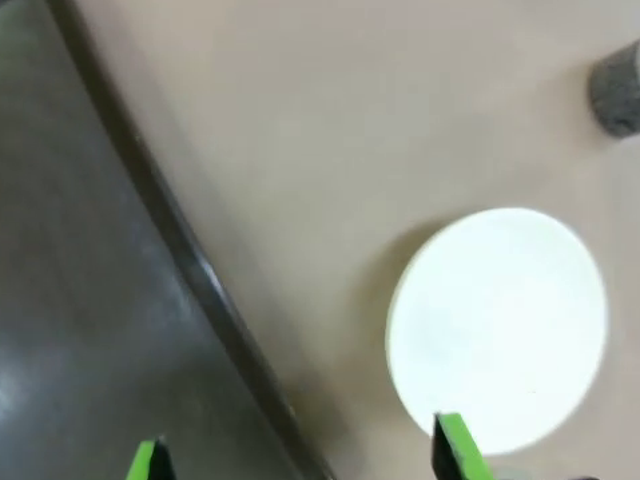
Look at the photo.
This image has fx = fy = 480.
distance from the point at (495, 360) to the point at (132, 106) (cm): 21.6
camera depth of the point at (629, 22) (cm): 26.3
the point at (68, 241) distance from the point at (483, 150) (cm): 22.5
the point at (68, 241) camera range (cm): 22.7
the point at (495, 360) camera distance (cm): 20.4
